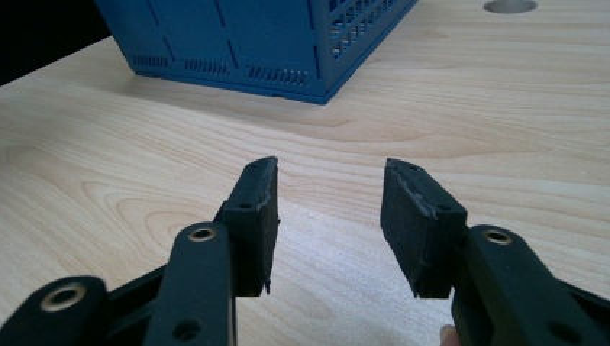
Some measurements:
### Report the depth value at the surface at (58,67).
Roughly 42.1 cm

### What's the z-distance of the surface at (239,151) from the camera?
Roughly 22.1 cm

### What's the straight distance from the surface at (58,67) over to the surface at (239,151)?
Roughly 37.2 cm

